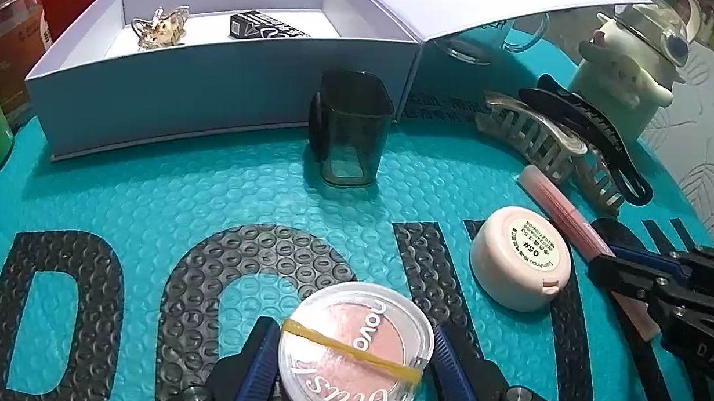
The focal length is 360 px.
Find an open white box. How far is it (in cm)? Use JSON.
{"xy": [216, 97], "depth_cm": 16.8}
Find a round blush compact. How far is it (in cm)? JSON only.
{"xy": [355, 358], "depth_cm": 11.1}
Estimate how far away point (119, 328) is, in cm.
11.3
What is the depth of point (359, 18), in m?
0.246
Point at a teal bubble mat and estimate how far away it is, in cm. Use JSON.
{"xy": [152, 201], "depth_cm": 15.2}
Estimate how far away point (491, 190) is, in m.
0.198
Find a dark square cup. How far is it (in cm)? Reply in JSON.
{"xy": [352, 129], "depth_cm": 14.9}
